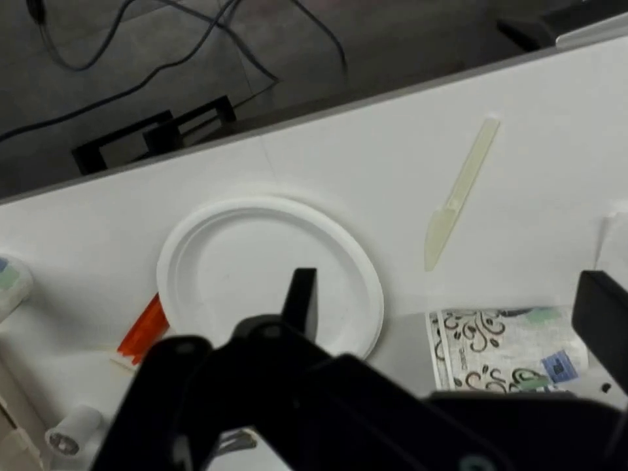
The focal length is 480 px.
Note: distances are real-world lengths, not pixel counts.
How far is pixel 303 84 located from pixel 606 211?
986 millimetres

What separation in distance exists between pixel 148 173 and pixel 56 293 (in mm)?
202

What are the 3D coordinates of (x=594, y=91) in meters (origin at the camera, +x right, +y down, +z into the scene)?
(0.210, -0.107, 0.343)

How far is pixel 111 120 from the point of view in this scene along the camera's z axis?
55.95 inches

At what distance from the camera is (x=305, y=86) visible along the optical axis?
1.253 metres

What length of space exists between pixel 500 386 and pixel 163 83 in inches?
48.40

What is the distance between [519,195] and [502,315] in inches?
4.12

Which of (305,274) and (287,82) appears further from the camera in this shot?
(287,82)

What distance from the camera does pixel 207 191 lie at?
0.461 m

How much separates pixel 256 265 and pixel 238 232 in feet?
0.128

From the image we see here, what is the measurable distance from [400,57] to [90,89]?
0.862 metres

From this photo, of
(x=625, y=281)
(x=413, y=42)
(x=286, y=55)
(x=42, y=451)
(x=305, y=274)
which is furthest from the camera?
(x=286, y=55)

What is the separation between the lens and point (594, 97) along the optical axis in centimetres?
34.5

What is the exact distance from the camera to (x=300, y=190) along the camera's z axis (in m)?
0.438

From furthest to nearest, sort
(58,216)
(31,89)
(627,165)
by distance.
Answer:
(31,89)
(58,216)
(627,165)

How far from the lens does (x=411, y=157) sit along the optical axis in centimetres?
39.9

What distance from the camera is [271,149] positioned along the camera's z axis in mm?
427

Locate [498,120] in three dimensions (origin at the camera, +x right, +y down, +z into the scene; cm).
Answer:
(14.6, -9.1, 36.9)

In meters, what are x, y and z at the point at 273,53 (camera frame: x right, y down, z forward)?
(-0.100, -0.463, 1.235)

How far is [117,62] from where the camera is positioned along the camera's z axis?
134.5cm

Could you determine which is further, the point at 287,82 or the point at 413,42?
the point at 287,82

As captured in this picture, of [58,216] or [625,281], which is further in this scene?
[58,216]

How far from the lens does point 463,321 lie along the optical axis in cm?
40.4
